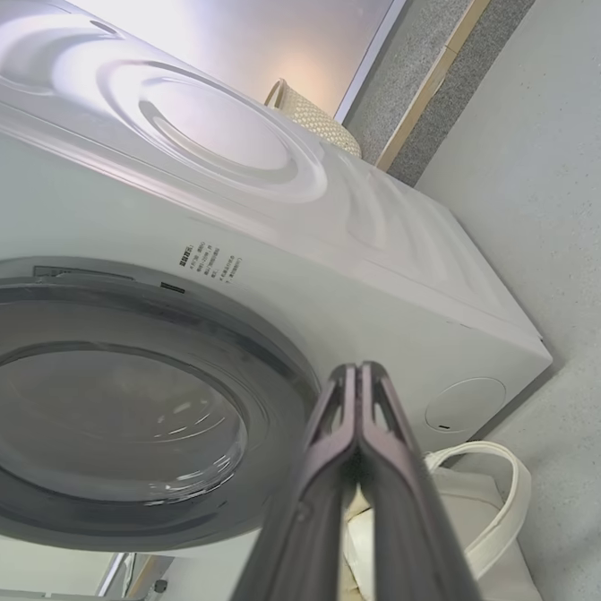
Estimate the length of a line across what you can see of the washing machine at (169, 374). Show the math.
Real size ~ 67.9 cm
Endpoints: (169, 56), (169, 548)
Size in pixels = 548 - 56 = 492 px
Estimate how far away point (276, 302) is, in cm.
43.9
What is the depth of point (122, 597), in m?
2.216
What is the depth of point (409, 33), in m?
1.103
